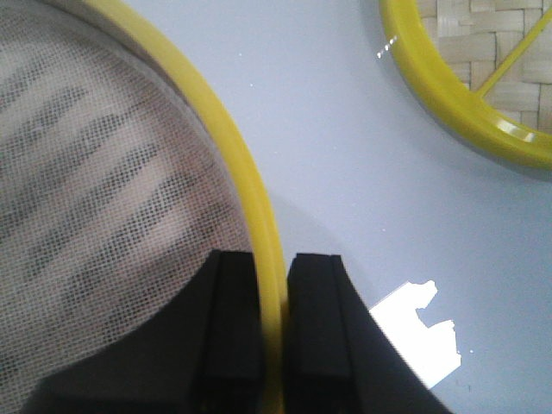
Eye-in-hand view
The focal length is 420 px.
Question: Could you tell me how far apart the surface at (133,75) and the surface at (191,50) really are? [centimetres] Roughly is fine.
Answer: Approx. 11 centimetres.

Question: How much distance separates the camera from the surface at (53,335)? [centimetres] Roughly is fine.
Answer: Approx. 14 centimetres.

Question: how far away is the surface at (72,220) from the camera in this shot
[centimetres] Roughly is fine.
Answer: Approx. 14 centimetres.

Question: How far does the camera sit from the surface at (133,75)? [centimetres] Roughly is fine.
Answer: Approx. 14 centimetres.

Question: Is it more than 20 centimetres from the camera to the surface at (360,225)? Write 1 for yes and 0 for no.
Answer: 1

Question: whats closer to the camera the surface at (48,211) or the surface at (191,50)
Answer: The surface at (48,211).

